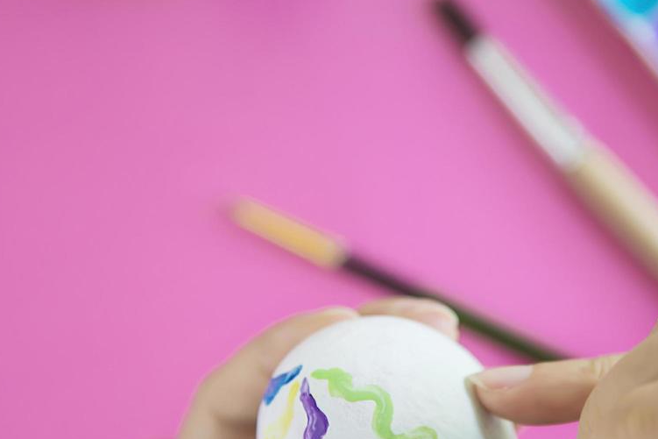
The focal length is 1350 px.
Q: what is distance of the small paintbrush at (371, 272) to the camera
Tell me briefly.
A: Approximately 29.1 centimeters.
